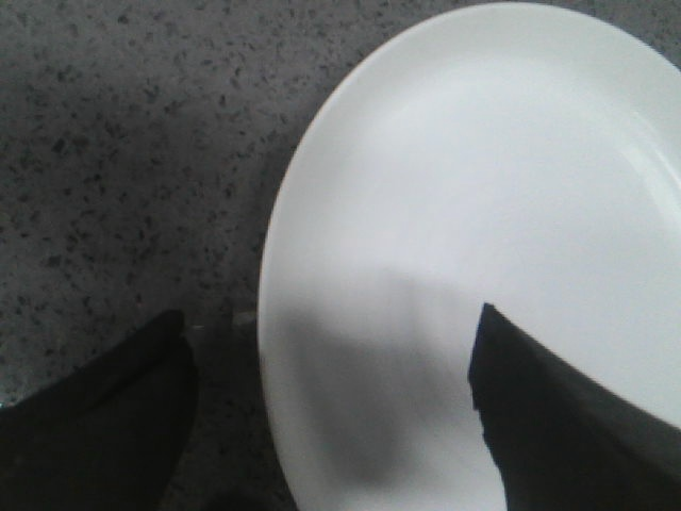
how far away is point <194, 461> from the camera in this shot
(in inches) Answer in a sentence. I'd estimate 5 inches.
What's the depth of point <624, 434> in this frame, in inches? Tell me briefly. Roughly 3 inches.
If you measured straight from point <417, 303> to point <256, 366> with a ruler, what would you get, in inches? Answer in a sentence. My estimate is 2 inches.
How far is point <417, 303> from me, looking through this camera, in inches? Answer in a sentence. That's 6 inches.
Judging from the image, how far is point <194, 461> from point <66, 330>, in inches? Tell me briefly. Close to 2 inches.
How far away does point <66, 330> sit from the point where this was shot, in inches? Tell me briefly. Depth: 5 inches.
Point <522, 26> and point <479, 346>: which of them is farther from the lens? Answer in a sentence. That's point <522, 26>.
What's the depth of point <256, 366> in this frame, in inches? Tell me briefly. About 6 inches from the camera.
